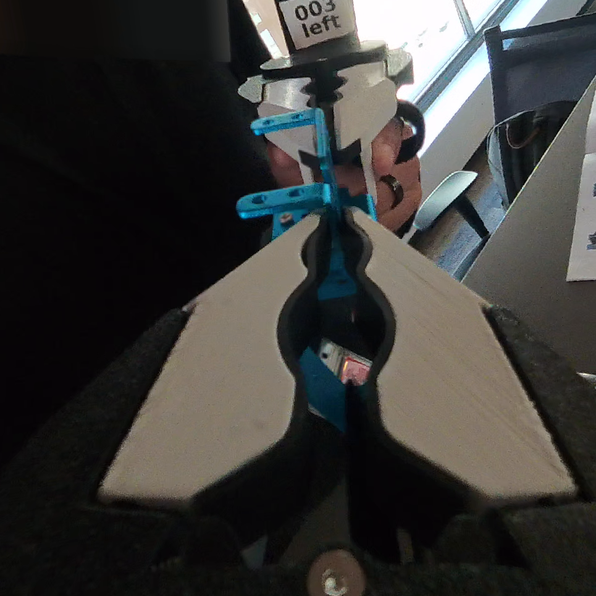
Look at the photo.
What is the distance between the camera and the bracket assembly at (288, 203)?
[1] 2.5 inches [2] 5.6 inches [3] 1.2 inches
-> 2
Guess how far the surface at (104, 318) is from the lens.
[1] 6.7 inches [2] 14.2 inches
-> 2
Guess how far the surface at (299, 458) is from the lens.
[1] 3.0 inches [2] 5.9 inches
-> 1
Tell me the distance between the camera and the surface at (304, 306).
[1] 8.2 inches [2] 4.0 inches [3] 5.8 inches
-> 2
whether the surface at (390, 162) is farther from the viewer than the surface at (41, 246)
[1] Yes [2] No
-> 2
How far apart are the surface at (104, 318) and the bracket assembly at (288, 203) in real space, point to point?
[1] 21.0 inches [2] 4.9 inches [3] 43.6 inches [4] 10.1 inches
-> 4
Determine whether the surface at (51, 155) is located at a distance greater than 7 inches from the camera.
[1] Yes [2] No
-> 1
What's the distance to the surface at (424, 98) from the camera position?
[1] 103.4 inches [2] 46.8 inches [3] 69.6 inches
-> 1
